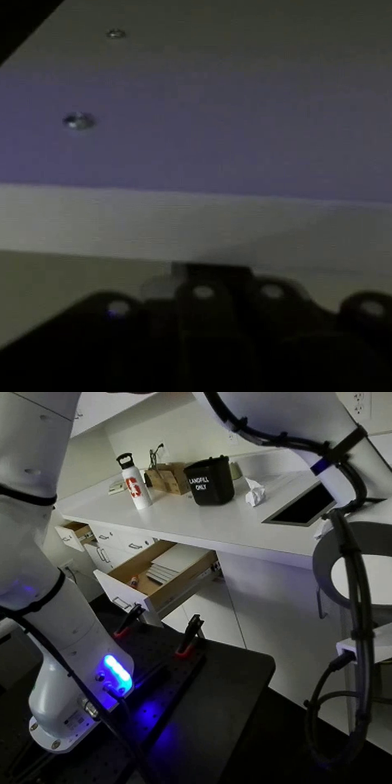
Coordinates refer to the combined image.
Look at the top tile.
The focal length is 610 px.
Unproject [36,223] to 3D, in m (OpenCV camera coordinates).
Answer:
(-0.036, 0.006, 0.132)

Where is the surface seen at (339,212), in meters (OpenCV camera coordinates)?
(0.028, 0.003, 0.130)

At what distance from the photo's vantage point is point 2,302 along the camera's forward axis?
476 millimetres

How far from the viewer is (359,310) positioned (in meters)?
0.13

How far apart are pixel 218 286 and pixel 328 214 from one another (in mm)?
27

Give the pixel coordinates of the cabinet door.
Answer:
(267,90)

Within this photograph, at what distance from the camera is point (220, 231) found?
13.3 cm

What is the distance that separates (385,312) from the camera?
125 millimetres

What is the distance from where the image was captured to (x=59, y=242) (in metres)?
0.14

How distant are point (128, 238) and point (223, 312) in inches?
1.07

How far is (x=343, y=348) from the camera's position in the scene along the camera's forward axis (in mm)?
106

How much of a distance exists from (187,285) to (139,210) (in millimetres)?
19

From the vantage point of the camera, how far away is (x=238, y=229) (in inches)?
5.22

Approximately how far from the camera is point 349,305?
5.11 inches
